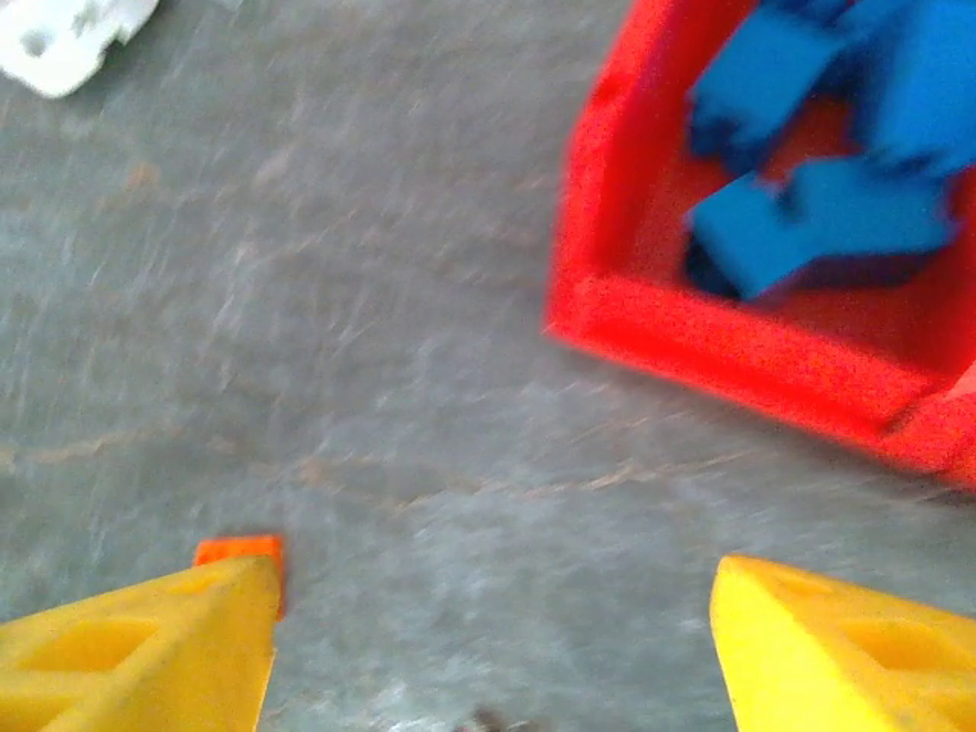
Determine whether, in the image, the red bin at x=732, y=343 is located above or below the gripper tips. Above
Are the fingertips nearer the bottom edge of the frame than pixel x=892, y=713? No
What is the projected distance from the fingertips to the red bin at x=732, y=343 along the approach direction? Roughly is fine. 0.09m
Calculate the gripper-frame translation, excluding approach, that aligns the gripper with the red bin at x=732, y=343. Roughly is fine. Right: 0.07m, up: 0.00m
